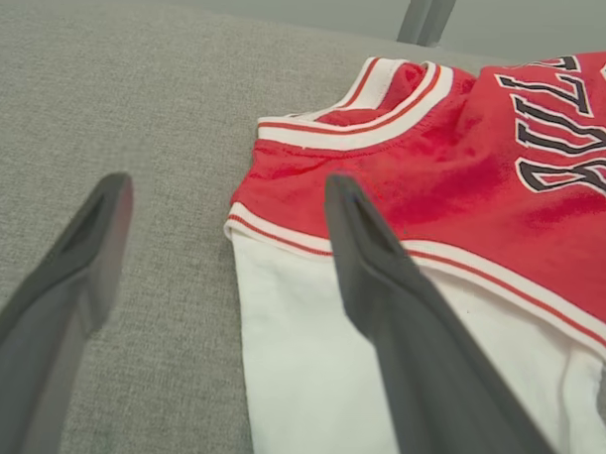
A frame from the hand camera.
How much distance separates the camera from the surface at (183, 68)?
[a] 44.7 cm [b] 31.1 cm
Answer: [b] 31.1 cm
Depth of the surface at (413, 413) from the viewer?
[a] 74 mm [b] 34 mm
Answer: [a] 74 mm
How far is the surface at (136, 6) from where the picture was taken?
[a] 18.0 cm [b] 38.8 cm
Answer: [b] 38.8 cm
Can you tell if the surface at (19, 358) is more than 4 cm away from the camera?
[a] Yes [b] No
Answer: [a] Yes
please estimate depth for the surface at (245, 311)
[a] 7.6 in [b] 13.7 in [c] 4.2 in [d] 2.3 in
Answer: [a] 7.6 in
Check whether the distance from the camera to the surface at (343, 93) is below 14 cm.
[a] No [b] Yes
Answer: [a] No
